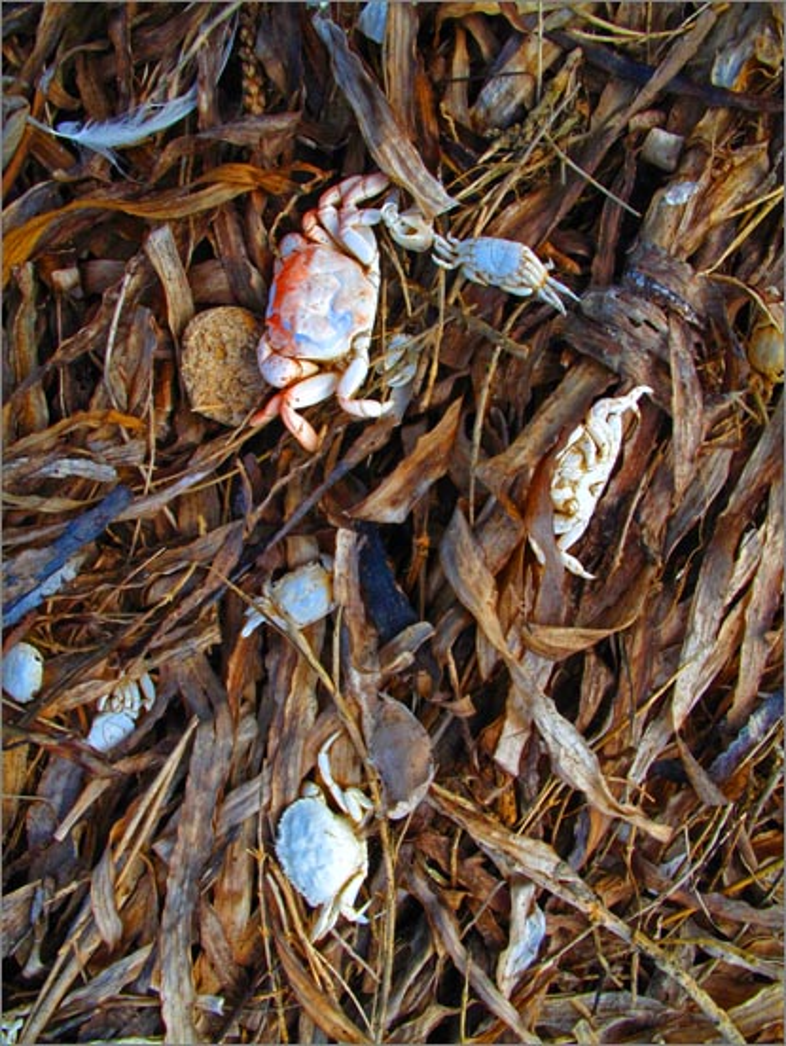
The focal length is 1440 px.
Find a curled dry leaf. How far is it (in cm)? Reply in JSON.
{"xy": [381, 126], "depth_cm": 32.8}
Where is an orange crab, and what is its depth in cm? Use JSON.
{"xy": [324, 309], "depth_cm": 33.8}
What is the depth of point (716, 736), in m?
0.352
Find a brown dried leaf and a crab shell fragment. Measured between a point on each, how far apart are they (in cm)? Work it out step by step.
Brown dried leaf: at (527, 681), depth ≈ 33.9 cm
Crab shell fragment: at (588, 470), depth ≈ 33.4 cm
Difference across the image ≈ 5.1 cm
Depth difference = 33.9 - 33.4 = 0.5 cm
Distance = √(difference across the image² + depth difference²) = √(5.1² + 0.5²) = 5.1 cm
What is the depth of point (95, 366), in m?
0.348
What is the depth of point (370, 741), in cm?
34.5
